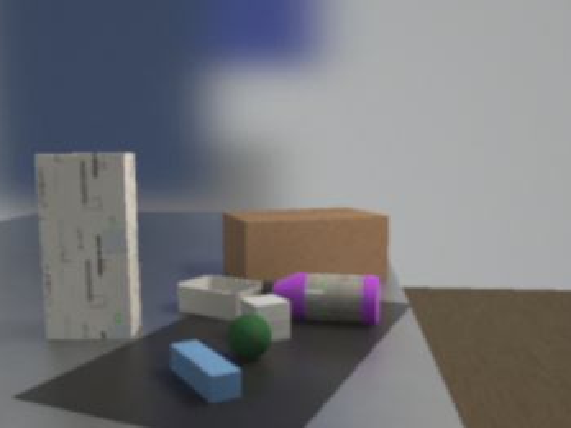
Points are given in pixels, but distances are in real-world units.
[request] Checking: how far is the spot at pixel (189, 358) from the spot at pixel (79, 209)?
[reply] Roughly 20 cm
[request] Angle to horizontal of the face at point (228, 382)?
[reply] Roughly 90°
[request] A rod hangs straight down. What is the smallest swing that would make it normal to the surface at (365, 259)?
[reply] Roughly 90°
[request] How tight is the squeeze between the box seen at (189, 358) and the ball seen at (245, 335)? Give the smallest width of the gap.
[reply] Roughly 3 cm
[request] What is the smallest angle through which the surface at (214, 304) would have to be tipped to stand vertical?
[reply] Roughly 0°
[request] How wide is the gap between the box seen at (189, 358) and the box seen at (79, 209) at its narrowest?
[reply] Roughly 10 cm
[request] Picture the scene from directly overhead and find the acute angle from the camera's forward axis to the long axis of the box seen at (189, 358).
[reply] Roughly 31°
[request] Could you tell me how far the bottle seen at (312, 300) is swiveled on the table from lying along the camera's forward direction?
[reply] Roughly 77°
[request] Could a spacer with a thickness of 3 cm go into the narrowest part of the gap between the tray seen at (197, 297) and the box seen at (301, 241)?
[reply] Yes
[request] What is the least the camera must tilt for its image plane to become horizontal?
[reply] Roughly 84°
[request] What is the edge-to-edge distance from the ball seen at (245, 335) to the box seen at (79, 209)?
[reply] Roughly 11 cm
